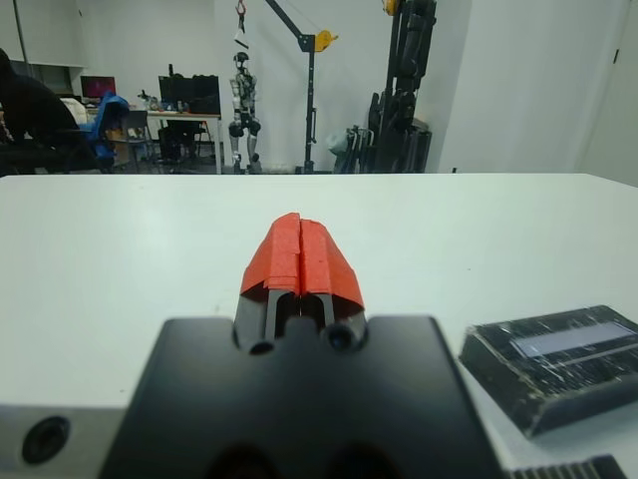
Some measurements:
3D distance between point (577, 259) and point (248, 76) ... 2.5 metres
point (358, 161) depth (from camera) ... 2.4 metres
distance from camera to point (434, 153) ... 2.5 metres
true distance point (570, 166) to point (434, 153) ... 1.2 metres
distance camera to point (248, 76) ... 2.3 metres
